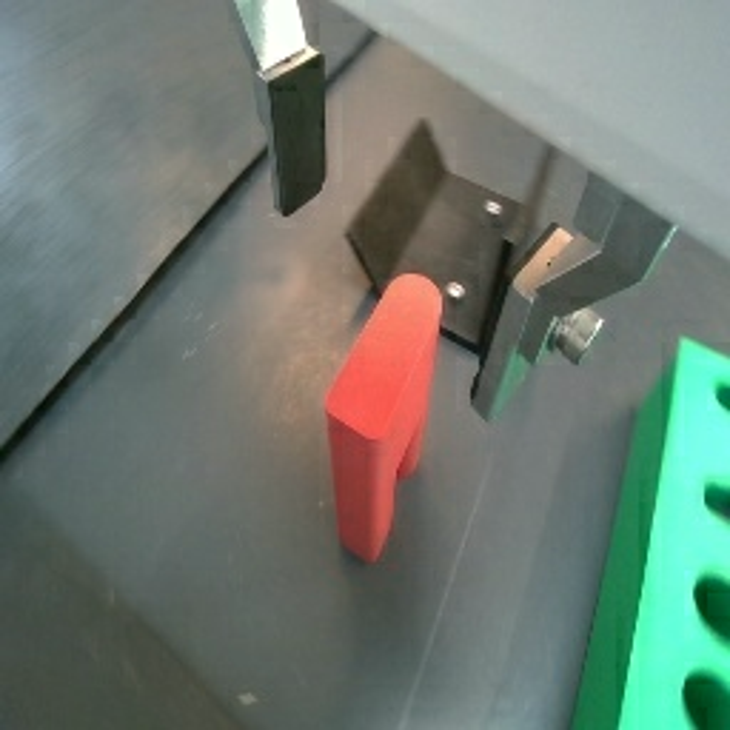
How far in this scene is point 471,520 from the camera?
245 mm

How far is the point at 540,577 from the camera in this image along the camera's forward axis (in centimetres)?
23.1

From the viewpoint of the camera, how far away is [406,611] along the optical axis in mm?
225

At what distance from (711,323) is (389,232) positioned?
22.8cm

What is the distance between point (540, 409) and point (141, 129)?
1.024 feet

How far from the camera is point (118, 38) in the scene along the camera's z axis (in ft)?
1.04

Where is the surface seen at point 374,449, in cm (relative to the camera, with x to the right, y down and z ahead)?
(0.7, 2.2, 16.0)

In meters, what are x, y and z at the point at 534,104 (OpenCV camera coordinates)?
(0.027, -0.031, 0.068)

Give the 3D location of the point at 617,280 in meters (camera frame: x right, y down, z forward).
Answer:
(0.054, -0.013, 0.091)

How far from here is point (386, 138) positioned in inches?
15.88

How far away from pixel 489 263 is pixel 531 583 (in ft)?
0.55

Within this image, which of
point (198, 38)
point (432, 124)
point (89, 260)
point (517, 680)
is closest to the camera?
point (517, 680)

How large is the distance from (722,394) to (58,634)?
0.33 metres

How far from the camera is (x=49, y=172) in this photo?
284mm

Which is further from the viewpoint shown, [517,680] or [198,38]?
[198,38]

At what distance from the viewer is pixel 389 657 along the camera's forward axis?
0.21 meters

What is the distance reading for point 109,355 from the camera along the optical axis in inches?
11.71

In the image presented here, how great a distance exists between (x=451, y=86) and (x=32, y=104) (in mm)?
350

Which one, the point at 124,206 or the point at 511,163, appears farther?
the point at 511,163

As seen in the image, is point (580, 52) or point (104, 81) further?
point (104, 81)

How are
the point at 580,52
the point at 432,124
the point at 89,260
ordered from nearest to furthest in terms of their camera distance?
the point at 580,52 → the point at 89,260 → the point at 432,124

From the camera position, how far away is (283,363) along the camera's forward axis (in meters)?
0.29

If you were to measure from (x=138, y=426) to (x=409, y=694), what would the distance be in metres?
0.19
